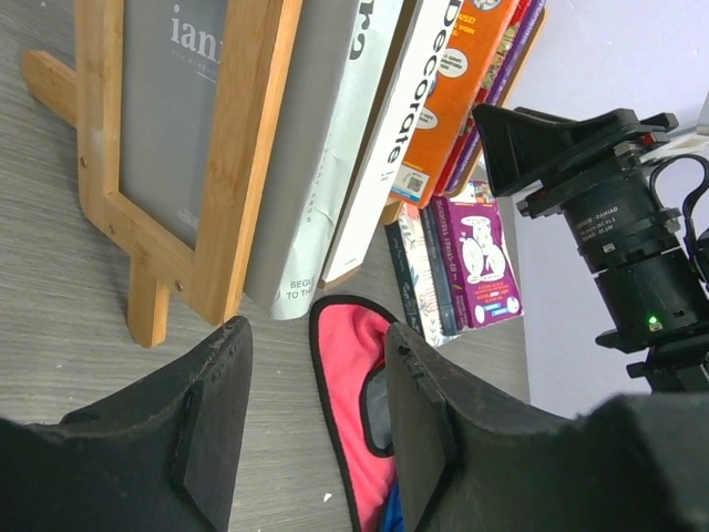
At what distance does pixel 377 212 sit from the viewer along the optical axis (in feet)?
0.99

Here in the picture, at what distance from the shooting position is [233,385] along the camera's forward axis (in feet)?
0.37

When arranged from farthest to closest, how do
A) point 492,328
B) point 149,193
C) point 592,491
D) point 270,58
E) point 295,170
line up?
point 492,328, point 149,193, point 295,170, point 270,58, point 592,491

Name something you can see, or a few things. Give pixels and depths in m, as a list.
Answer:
- shelf (236, 166): 0.219 m
- red cloth (353, 388): 0.501 m

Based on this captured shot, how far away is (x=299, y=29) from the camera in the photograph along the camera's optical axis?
0.19m

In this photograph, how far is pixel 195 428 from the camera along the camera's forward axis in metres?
0.08

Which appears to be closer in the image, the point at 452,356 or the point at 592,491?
the point at 592,491

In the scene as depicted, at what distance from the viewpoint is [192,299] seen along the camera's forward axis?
10.91 inches

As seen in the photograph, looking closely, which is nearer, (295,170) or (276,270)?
(295,170)

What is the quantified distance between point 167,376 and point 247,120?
0.467 feet

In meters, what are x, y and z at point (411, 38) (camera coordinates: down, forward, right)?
(-0.104, 0.221, 0.026)

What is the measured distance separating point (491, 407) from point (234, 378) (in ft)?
0.21

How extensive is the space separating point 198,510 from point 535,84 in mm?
760

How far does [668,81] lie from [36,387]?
85.1 cm

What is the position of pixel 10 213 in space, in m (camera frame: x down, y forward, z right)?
(-0.034, 0.291, -0.220)

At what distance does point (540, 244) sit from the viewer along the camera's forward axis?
93.4 cm

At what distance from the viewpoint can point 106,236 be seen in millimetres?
336

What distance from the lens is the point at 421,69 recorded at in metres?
0.24
